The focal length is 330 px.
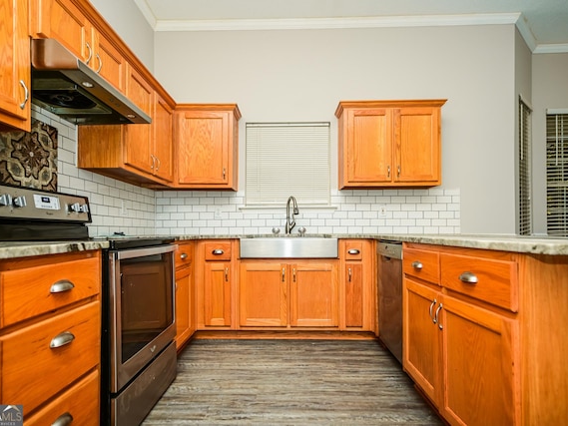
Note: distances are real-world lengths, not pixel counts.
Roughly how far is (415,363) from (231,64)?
3.25 meters

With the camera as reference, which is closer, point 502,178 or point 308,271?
point 308,271

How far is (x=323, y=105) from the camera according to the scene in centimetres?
355

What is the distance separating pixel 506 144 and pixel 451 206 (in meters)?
0.85

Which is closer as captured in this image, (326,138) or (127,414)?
(127,414)

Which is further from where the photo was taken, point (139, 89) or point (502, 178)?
point (502, 178)

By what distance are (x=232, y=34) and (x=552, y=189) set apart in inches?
158

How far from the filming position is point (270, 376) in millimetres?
2155

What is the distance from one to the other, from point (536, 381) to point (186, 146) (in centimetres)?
300

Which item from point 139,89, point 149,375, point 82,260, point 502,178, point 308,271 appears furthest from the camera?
point 502,178

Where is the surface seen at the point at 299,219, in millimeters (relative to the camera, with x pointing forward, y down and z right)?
(3529, 75, 167)

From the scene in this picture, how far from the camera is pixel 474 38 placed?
3524 mm

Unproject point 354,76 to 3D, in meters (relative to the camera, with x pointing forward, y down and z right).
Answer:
(3.54, -1.46, 0.75)

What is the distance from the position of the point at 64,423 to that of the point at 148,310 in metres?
0.66

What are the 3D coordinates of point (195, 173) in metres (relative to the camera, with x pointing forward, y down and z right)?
(3.20, -0.39, -0.87)

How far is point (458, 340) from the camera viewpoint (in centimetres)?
144

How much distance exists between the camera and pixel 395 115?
3.16 meters

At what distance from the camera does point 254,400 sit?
1.87 meters

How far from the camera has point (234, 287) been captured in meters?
2.90

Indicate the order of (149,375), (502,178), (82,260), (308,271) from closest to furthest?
(82,260) < (149,375) < (308,271) < (502,178)

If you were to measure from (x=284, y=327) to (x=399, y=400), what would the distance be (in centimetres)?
118

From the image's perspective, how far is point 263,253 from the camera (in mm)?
2882

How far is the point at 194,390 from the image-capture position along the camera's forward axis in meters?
1.97
